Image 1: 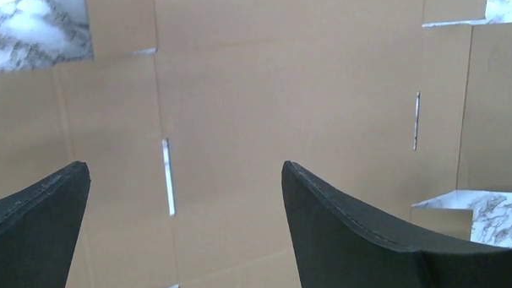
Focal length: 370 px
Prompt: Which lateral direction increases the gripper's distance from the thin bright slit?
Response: right

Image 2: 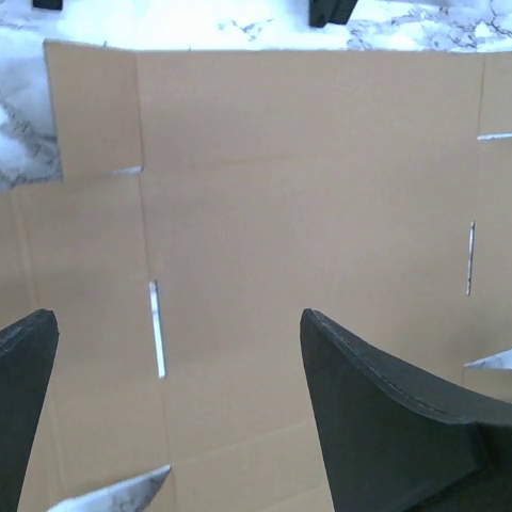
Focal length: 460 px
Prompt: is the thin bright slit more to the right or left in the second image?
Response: left

